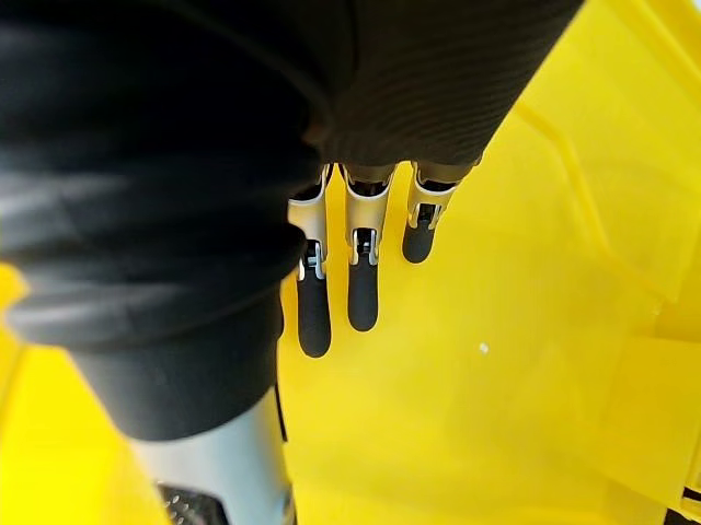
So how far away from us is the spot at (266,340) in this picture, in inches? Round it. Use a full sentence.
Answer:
Relative to the camera, the spot at (266,340) sits at a depth of 3 inches.
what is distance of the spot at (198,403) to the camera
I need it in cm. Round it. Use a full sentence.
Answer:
Measured from the camera, the spot at (198,403) is 6 centimeters away.
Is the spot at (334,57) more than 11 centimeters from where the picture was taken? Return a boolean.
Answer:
false
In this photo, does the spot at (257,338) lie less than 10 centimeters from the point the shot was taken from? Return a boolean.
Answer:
true
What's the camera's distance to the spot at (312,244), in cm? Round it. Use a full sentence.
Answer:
From where the picture was taken, the spot at (312,244) is about 14 centimeters away.
